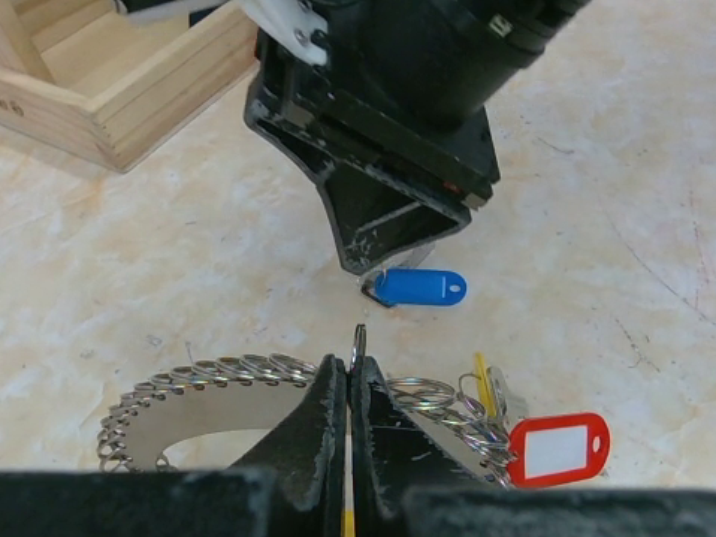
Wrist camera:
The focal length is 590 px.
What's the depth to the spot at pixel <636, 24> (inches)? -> I'd say 18.2 inches.
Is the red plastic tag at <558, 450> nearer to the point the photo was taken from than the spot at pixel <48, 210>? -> Yes.
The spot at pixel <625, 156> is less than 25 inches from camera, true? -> Yes.
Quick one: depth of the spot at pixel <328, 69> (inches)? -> Its depth is about 7.4 inches.
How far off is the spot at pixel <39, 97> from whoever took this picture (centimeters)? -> Its depth is about 41.4 centimeters.
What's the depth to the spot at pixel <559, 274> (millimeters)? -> 310 millimeters.
